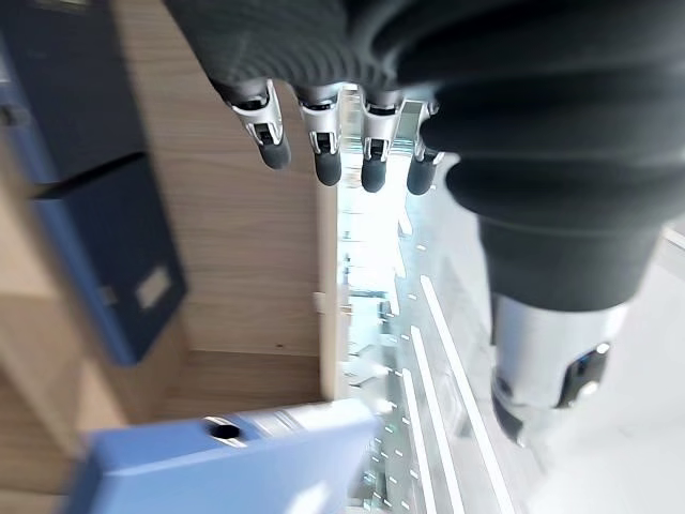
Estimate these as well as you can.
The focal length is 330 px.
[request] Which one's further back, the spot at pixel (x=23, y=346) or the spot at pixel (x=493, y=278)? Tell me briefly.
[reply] My answer is the spot at pixel (x=23, y=346).
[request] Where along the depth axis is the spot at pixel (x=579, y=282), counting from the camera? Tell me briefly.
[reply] It's roughly 2.4 in from the lens.
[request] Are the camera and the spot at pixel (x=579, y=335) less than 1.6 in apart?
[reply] Nope.
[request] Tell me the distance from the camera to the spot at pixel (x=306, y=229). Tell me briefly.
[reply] Close to 26.3 in.
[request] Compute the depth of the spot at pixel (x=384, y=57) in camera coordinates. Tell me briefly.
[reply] It's roughly 2.6 in from the lens.
